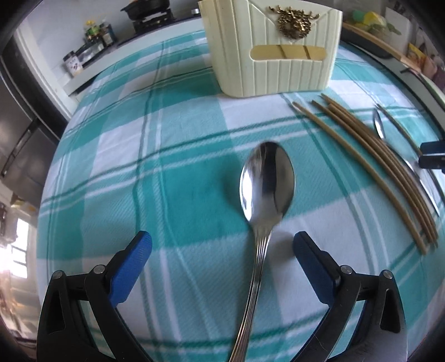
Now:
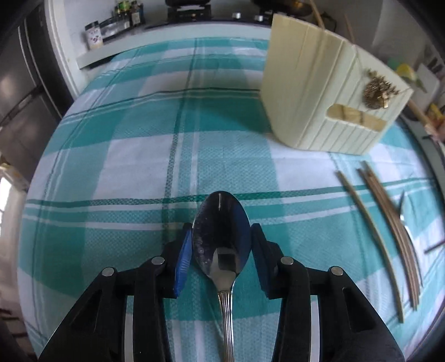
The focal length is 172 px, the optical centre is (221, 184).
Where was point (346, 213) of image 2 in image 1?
[303, 136]
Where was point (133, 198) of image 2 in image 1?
[117, 166]
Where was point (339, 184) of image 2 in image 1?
[292, 114]
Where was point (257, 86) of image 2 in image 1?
[211, 63]
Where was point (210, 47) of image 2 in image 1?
[175, 45]
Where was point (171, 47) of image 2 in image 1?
[142, 55]
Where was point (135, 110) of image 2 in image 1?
[116, 110]
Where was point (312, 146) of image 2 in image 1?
[257, 90]
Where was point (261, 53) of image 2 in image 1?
hidden
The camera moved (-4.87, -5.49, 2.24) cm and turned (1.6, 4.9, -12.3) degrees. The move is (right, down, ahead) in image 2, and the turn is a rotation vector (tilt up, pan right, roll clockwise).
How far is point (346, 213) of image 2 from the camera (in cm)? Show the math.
Same point in image 1: (303, 136)
Lens distortion: too large to triangulate
Depth ≈ 13.7 cm
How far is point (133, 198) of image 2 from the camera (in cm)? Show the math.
Same point in image 1: (117, 166)
Lens distortion: too large to triangulate
Depth ≈ 13.8 cm
